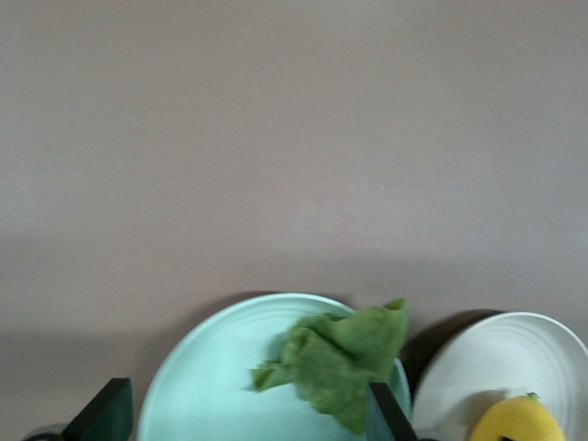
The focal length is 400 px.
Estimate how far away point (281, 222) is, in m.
0.303
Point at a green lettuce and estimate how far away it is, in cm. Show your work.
Position in the image: (331, 354)
Endpoints: (291, 328), (392, 371)
Span in pixels = √((392 - 291)² + (371 - 328)²) = 110 px
Real span ≈ 7.9 cm
Distance from the camera = focal length × real span / span in pixels = 400 × 7.9 / 110 = 28.7 cm
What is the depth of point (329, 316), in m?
0.289
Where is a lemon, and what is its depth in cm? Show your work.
Position in the image: (521, 419)
Endpoints: (470, 436), (558, 425)
Span in pixels = √((558 - 470)² + (436 - 425)²) = 89 px
Real span ≈ 7.2 cm
Distance from the camera = focal length × real span / span in pixels = 400 × 7.2 / 89 = 32.4 cm
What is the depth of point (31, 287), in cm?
26.2
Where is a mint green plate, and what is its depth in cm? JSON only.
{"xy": [213, 435], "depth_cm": 29.0}
